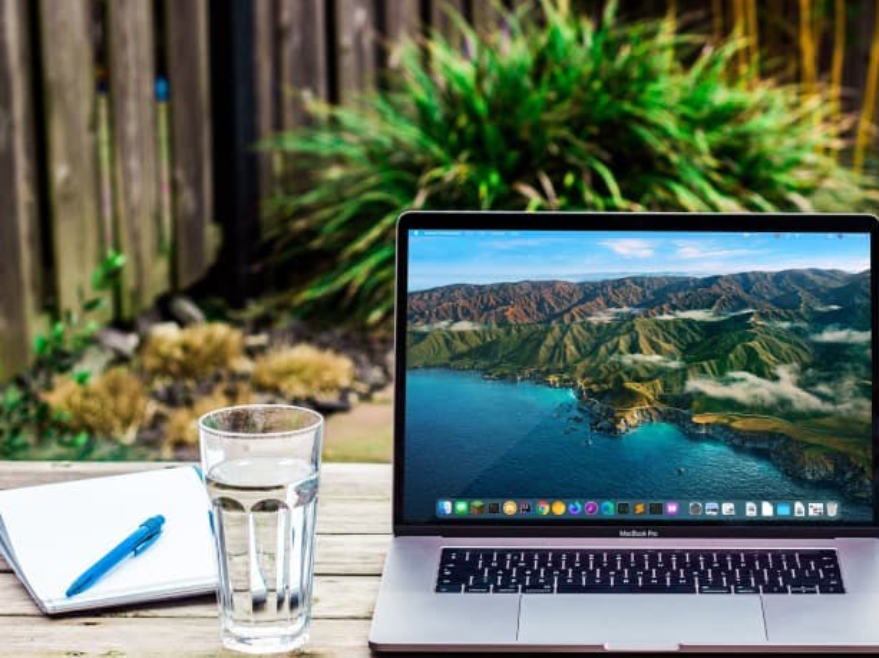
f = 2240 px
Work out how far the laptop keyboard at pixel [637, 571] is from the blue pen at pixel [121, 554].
I'd say 1.2 feet.
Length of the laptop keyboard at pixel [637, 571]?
0.9 feet.
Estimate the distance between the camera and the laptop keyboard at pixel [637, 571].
It's roughly 5.1 feet from the lens.
